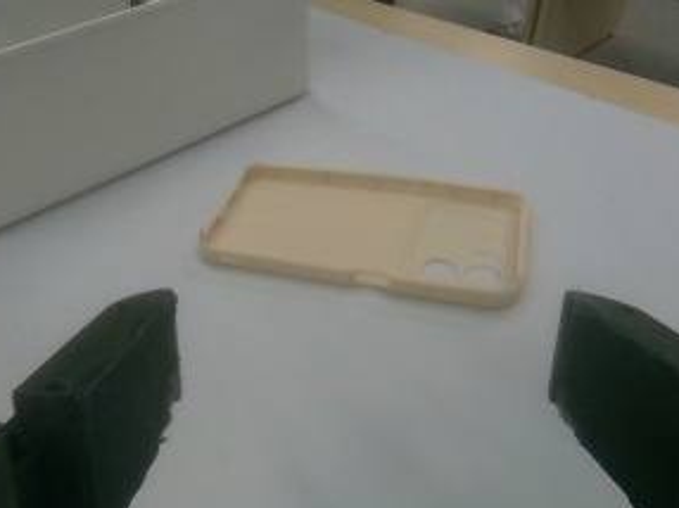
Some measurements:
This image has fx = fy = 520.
If the beige case seen at (364, 231) stays put, which way does the white bin seen at (89, 108) go to reach it, right or left? -> Right.
Should the white bin seen at (89, 108) go down or up in the frame in order to reach the beige case seen at (364, 231)? -> Down.
